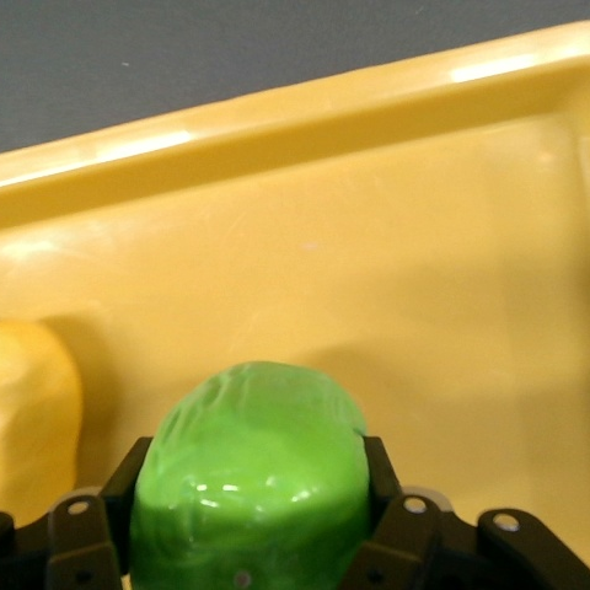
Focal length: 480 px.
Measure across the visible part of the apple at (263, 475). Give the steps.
Real span ≈ 5.8 cm
Edges: (139, 475), (370, 475)
Apparent span = 370 - 139 = 231 px
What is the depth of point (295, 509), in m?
0.105
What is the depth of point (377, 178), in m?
0.195
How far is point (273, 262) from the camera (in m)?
0.202
